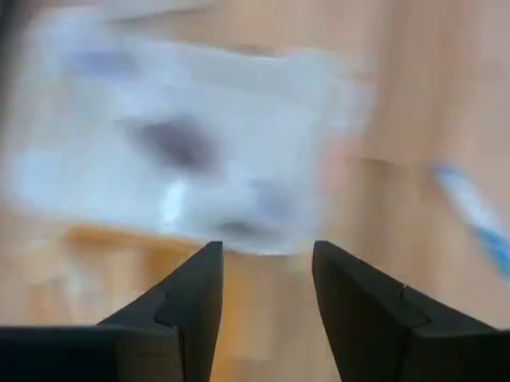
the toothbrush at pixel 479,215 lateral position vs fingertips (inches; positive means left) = -8
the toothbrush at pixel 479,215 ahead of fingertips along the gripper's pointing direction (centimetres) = 17
